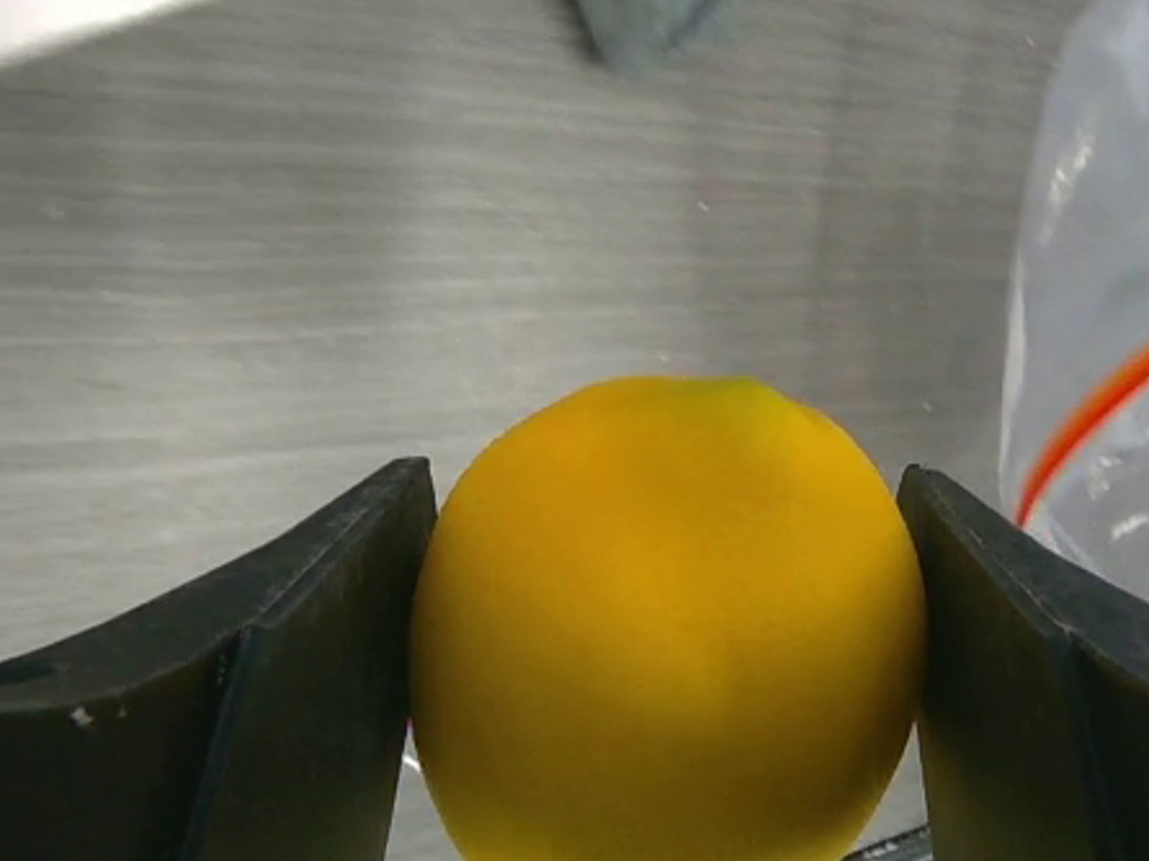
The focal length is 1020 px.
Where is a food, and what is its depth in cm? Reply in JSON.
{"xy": [668, 650], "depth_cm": 10.3}
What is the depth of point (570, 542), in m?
0.11
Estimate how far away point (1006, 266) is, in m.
0.43
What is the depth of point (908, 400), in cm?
41.9
